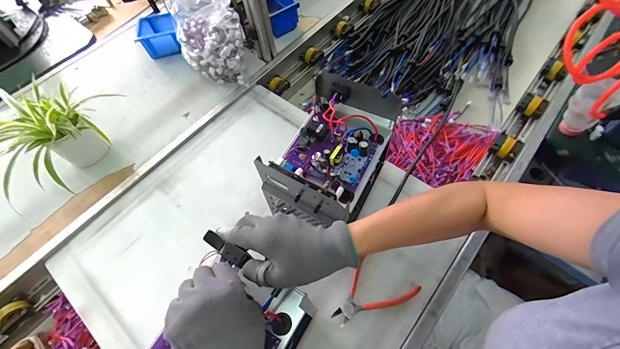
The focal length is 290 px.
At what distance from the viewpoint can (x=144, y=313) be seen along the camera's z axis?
0.523 meters

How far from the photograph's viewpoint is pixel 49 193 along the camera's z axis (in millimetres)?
611

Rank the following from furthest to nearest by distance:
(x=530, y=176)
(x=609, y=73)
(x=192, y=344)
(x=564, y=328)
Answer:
(x=530, y=176)
(x=609, y=73)
(x=192, y=344)
(x=564, y=328)

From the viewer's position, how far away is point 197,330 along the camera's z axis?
10.80 inches

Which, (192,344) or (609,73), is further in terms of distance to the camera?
(609,73)

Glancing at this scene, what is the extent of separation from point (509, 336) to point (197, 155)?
61.6 cm

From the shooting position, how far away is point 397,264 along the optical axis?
0.513m

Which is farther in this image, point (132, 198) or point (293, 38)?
point (293, 38)

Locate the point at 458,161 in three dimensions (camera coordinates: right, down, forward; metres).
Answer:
(0.333, -0.029, 0.661)

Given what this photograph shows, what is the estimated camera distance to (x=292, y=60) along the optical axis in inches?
32.55

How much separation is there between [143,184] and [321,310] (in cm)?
45.7

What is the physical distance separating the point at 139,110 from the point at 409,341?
2.542 feet

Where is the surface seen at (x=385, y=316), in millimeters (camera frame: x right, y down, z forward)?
(121, 228, 476)

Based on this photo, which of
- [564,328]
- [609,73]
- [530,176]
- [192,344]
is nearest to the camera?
[564,328]

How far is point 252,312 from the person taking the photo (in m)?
0.299

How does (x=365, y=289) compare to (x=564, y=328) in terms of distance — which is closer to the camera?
(x=564, y=328)

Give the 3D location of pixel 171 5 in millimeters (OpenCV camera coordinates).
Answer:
(-314, -383, 668)

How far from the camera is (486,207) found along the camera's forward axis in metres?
0.341

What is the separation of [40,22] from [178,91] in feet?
2.153

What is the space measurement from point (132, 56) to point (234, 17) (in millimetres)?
376

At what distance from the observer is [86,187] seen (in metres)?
0.657

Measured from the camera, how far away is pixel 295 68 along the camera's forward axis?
32.96 inches

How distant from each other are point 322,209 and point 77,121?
562mm
